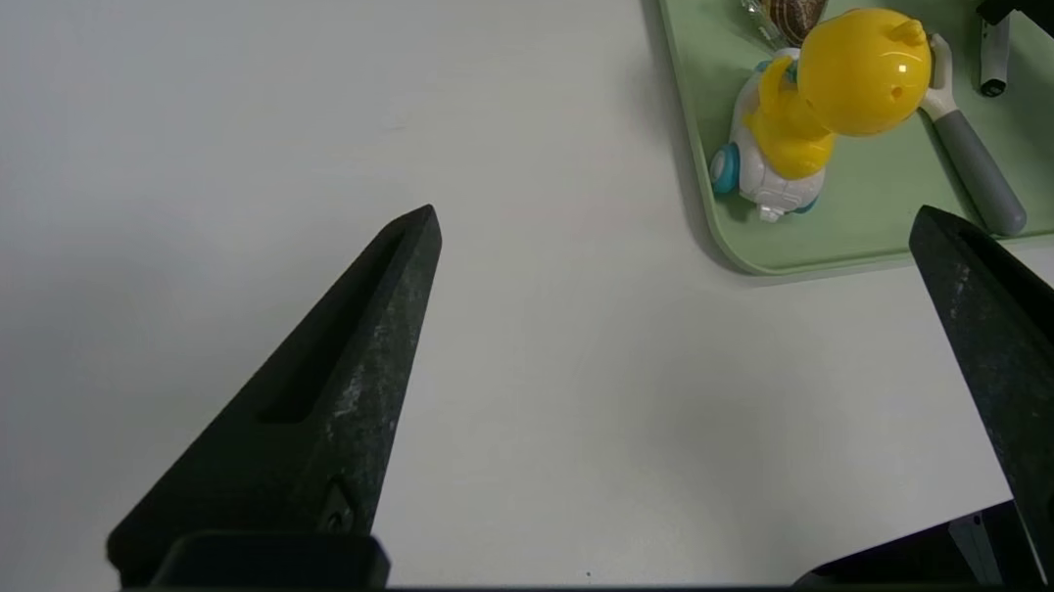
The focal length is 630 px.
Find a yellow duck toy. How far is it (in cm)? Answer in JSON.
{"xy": [840, 87], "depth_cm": 25.6}
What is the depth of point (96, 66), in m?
0.26
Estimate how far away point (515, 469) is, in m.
0.27
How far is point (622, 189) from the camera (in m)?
0.32
